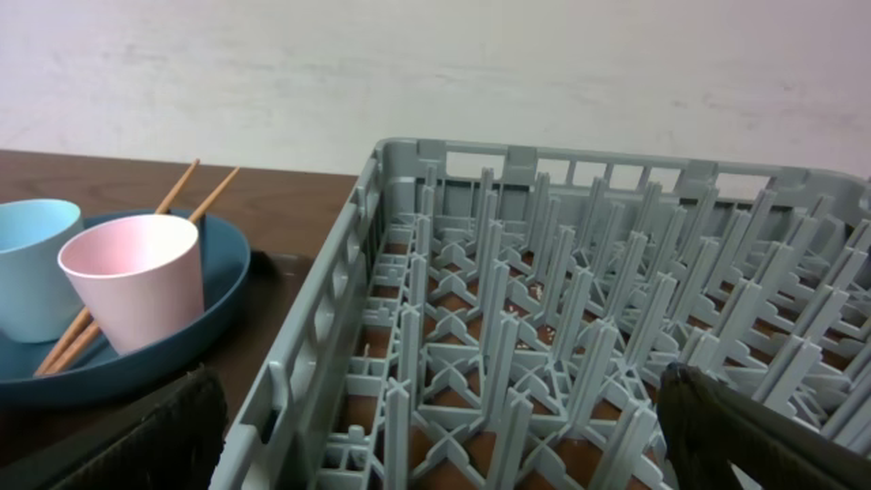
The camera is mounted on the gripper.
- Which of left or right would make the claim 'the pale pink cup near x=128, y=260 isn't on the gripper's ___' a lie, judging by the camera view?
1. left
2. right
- 1.
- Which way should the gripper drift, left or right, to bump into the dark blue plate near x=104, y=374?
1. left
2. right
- 1.
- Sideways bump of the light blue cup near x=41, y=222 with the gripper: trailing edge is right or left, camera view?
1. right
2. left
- 1.
